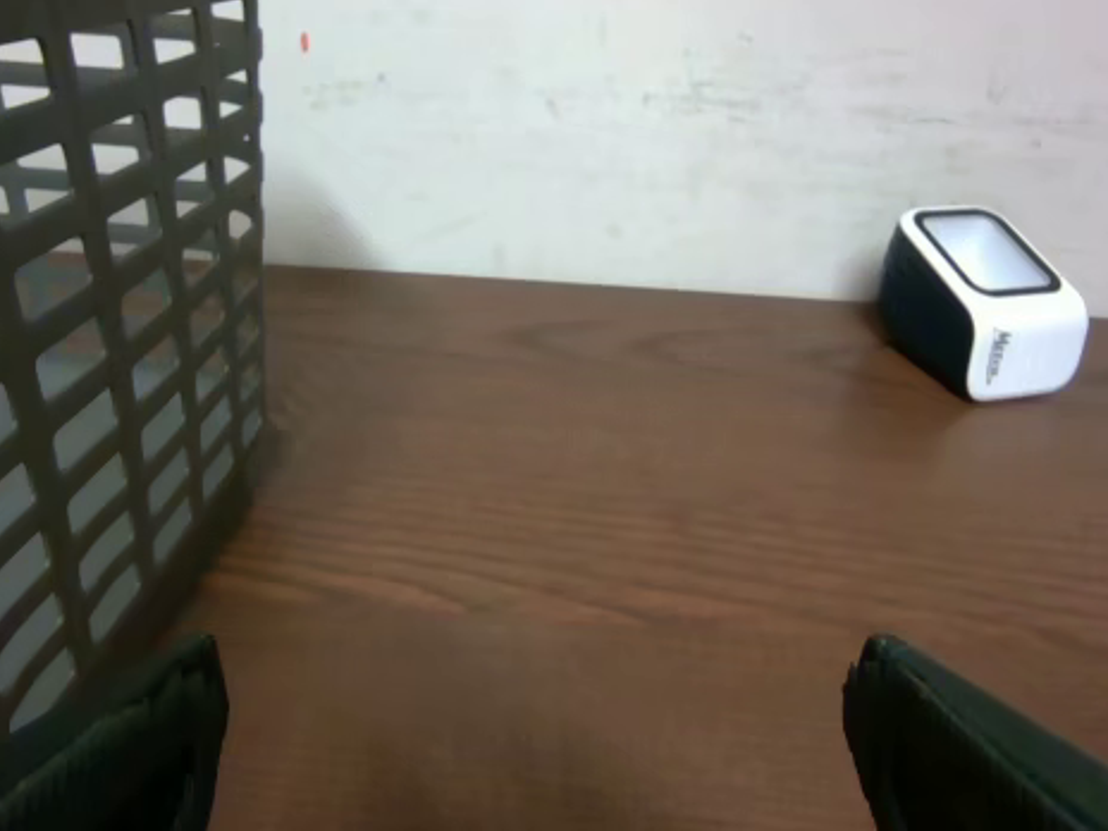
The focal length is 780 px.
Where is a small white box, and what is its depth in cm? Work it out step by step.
Location: (985, 314)
Edge pixels: (895, 227), (1056, 387)
Span in the image = √((1056 - 895)² + (387 - 227)²) = 227 px
True span ≈ 14.0 cm
Depth = focal length × true span / span in the image = 780 × 14.0 / 227 = 48.1 cm
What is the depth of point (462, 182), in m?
0.581
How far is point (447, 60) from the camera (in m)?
0.537
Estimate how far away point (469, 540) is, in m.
0.359
